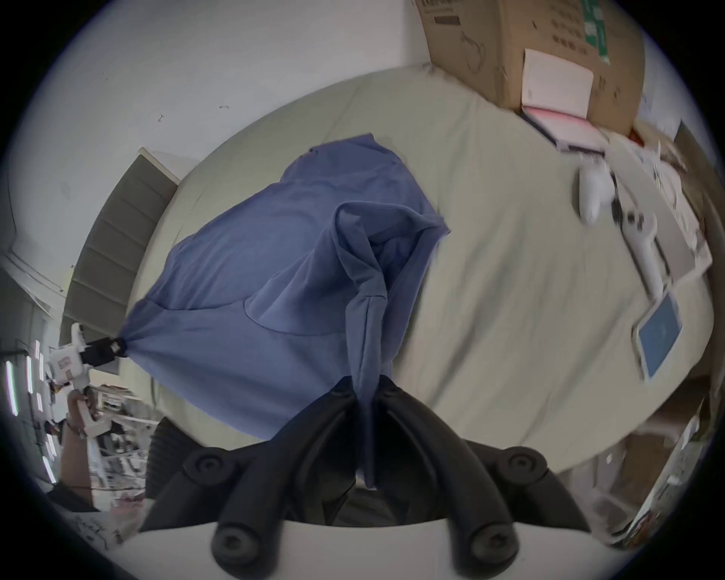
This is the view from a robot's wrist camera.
The picture puts the surface at x=179, y=261 at a depth of 394 mm.
From the viewpoint of this photo, the surface at x=245, y=153 is 528 mm away.
Between the surface at x=525, y=283 and the surface at x=187, y=351, the object deeper in the scene is the surface at x=187, y=351.
Taking depth into account, the surface at x=525, y=283 and the surface at x=236, y=396 are 344 mm apart.
Measured from the camera, the surface at x=238, y=228 is 330 mm away.
Of the surface at x=236, y=396 and the surface at x=266, y=148, the one nearer the lens is the surface at x=236, y=396.
